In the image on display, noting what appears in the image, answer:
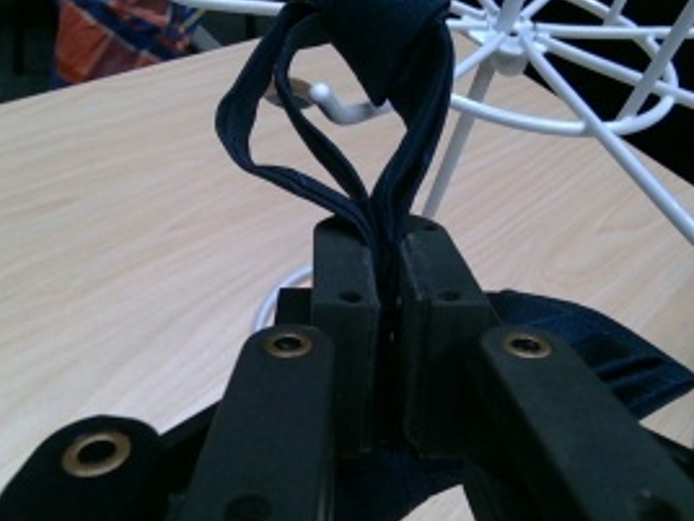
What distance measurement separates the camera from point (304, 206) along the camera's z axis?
0.40m

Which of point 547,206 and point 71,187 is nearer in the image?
point 71,187

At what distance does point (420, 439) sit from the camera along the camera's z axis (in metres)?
0.09

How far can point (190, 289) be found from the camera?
0.34 metres

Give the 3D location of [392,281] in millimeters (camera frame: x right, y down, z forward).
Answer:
(8, 4, 101)

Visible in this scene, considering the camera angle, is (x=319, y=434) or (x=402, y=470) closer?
(x=319, y=434)

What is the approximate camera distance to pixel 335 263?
9.5 centimetres

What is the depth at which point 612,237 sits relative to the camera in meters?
0.45

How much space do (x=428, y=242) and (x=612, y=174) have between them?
46.7 centimetres

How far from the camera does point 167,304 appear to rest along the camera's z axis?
325 millimetres

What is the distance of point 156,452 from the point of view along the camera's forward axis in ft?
0.20

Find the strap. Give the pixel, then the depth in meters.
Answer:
(397, 29), 0.099 meters

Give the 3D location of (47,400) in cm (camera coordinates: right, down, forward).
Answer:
(-14.8, 6.9, 27.4)

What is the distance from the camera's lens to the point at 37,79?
1.43m

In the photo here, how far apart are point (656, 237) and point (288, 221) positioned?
0.984ft

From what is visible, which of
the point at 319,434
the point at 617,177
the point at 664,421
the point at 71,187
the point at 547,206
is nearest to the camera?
the point at 319,434

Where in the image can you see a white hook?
(337,104)

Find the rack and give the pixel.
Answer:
(565, 68)

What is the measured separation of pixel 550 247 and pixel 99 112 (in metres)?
0.36

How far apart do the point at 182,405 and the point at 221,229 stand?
5.02 inches
